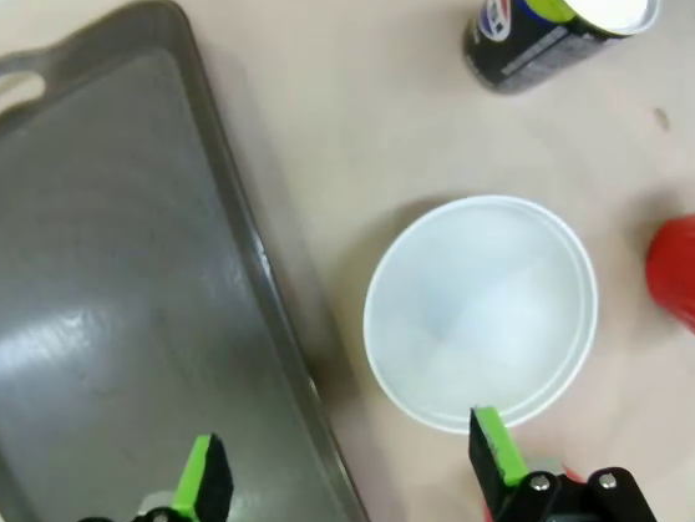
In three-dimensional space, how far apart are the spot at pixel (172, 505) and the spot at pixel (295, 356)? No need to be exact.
147 mm

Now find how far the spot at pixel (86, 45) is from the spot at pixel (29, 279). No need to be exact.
148 mm

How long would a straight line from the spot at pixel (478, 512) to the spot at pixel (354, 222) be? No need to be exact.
209 mm

